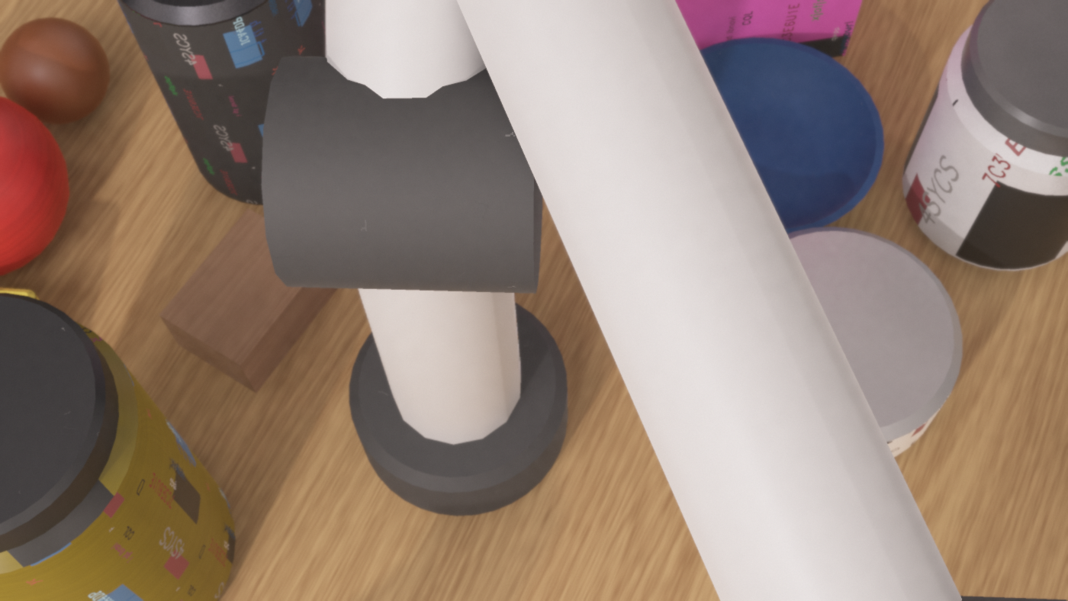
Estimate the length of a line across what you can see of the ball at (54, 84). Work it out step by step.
Physical size ≈ 4.2 cm
Edge pixels: (54, 17), (54, 123)
Size in the image = 123 - 17 = 106 px
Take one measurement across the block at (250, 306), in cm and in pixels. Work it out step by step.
Physical size ≈ 4.5 cm
Edge pixels: (201, 265), (295, 343)
Size in the image = √((295 - 201)² + (343 - 265)²) = 122 px
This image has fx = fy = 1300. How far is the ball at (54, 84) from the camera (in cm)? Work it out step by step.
Distance = focal length × physical size / size in the image = 1300 × 4.2 / 106 = 51.5 cm
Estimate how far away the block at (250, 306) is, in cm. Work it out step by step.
Distance = focal length × physical size / size in the image = 1300 × 4.5 / 122 = 48.0 cm
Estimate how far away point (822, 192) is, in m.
0.513
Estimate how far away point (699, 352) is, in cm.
25.6
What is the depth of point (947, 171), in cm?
46.8
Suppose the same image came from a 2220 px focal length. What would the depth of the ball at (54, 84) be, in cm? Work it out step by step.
Distance = focal length × physical size / size in the image = 2220 × 4.2 / 106 = 88.0 cm
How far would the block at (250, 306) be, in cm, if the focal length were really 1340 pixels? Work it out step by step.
Distance = focal length × physical size / size in the image = 1340 × 4.5 / 122 = 49.4 cm
